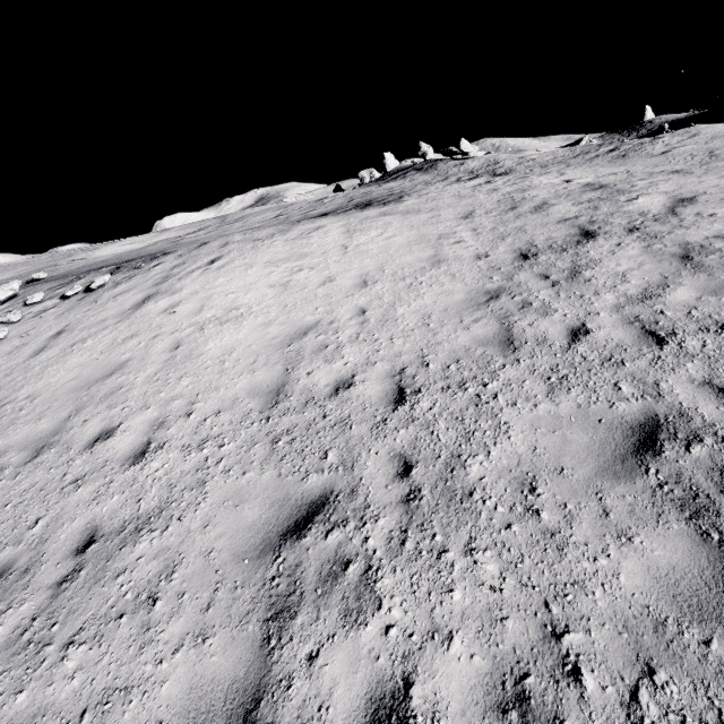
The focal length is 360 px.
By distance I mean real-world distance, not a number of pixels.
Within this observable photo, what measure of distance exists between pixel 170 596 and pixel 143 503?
5.05 feet

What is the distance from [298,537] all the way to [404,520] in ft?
3.98

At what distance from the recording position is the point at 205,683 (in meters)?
3.15

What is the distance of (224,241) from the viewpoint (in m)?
12.4

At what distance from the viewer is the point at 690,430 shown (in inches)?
166

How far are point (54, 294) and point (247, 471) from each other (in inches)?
457

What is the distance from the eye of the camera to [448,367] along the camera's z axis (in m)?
6.03

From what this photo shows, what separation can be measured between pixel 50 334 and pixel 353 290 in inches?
323

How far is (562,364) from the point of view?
5.55 m

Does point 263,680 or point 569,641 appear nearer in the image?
point 569,641

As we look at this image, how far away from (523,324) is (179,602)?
21.3ft

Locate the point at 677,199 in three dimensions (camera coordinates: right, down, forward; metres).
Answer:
(9.96, -5.13, 11.45)

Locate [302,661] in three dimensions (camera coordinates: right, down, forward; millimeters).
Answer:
(-517, 2602, 3148)

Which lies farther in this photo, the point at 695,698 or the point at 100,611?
the point at 100,611

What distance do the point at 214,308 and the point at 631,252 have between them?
9.95 metres

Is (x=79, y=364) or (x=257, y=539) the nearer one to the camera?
(x=257, y=539)

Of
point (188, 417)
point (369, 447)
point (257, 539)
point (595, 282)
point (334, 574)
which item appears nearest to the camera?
point (334, 574)

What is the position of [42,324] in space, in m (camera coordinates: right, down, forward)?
(-9.10, -1.08, 10.31)

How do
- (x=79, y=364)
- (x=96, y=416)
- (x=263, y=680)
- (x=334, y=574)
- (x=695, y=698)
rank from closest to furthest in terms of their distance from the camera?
(x=695, y=698) → (x=263, y=680) → (x=334, y=574) → (x=96, y=416) → (x=79, y=364)

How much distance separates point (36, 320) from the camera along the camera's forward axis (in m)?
10.6

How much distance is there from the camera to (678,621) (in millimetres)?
2857

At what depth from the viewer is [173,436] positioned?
19.1 feet

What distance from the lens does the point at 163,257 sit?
12.5 m
